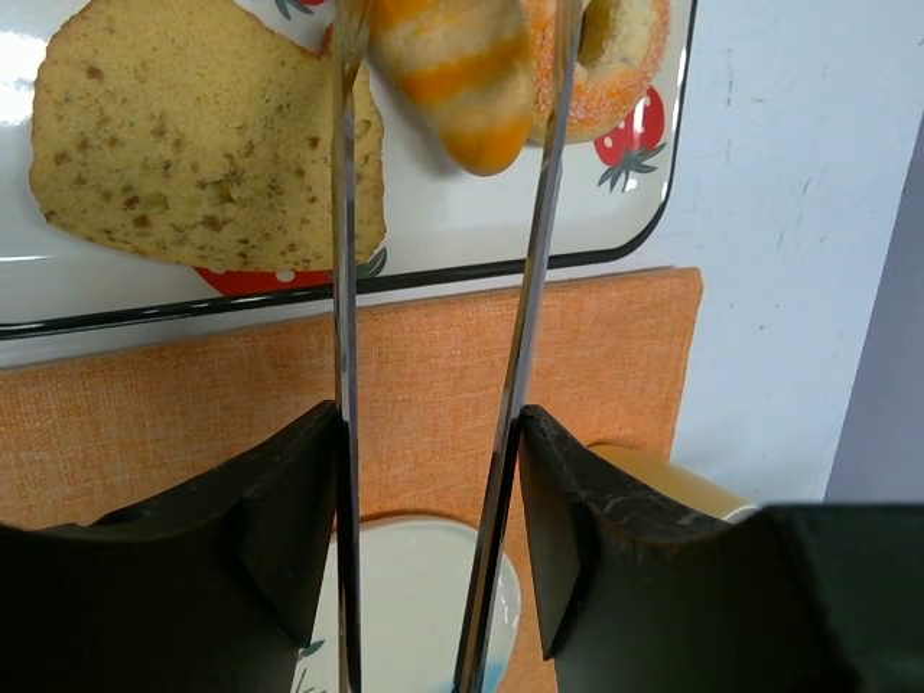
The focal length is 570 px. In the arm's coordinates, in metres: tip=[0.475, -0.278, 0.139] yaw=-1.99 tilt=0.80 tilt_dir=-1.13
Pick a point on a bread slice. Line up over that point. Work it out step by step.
Bread slice: pixel (181, 121)
Going straight down, the gripper lands at: (294, 326)
Gap right in the image: about -0.036 m
Gap up in the image: about 0.077 m
Image right, in the arm's axes = (cos(yaw), sin(yaw)) = (cos(-1.99), sin(-1.99)) = (-0.407, -0.913)
Image up, in the arm's axes = (-sin(yaw), cos(yaw)) = (0.913, -0.407)
Move = gap right * image right + gap up * image up = -0.036 * (-0.407, -0.913) + 0.077 * (0.913, -0.407) = (0.085, 0.002) m
New position = tip + move = (0.475, -0.278) + (0.085, 0.002) = (0.560, -0.276) m
Length of the move = sqrt(0.085^2 + 0.002^2) = 0.085 m
Lined up to begin with (within 0.02 m)? 0.085 >= 0.02, so no
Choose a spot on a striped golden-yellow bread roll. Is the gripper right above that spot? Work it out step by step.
Striped golden-yellow bread roll: pixel (456, 57)
Going straight down, the gripper lands at: (294, 326)
Gap right in the image: about 0.053 m
Gap up in the image: about 0.100 m
Image right, in the arm's axes = (cos(yaw), sin(yaw)) = (cos(-1.99), sin(-1.99)) = (-0.407, -0.913)
Image up, in the arm's axes = (-sin(yaw), cos(yaw)) = (0.913, -0.407)
Move = gap right * image right + gap up * image up = 0.053 * (-0.407, -0.913) + 0.100 * (0.913, -0.407) = (0.070, -0.089) m
New position = tip + move = (0.475, -0.278) + (0.070, -0.089) = (0.545, -0.367) m
Length of the move = sqrt(0.070^2 + (-0.089)^2) = 0.113 m
Lined up (within 0.02 m)? 0.113 >= 0.02, so no
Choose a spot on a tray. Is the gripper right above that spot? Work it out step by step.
Tray: pixel (62, 282)
Going straight down, the gripper lands at: (294, 326)
Gap right in the image: about -0.077 m
Gap up in the image: about 0.026 m
Image right, in the arm's axes = (cos(yaw), sin(yaw)) = (cos(-1.99), sin(-1.99)) = (-0.407, -0.913)
Image up, in the arm's axes = (-sin(yaw), cos(yaw)) = (0.913, -0.407)
Move = gap right * image right + gap up * image up = -0.077 * (-0.407, -0.913) + 0.026 * (0.913, -0.407) = (0.055, 0.060) m
New position = tip + move = (0.475, -0.278) + (0.055, 0.060) = (0.530, -0.218) m
Length of the move = sqrt(0.055^2 + 0.060^2) = 0.081 m
Lined up (within 0.02 m)? 0.081 >= 0.02, so no
